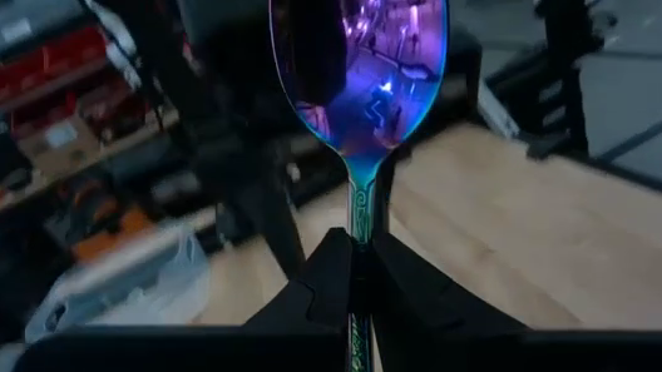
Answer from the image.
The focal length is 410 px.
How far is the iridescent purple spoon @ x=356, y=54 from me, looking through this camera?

~4.0 inches

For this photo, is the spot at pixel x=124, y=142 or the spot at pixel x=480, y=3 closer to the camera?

The spot at pixel x=124, y=142

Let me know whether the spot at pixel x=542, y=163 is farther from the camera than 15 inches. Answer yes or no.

Yes

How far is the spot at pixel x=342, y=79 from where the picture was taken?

~4.1 inches

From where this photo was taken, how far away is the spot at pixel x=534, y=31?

~130.3 inches

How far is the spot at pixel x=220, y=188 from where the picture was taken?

~7.4 inches

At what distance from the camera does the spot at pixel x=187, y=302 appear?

~21.0 inches

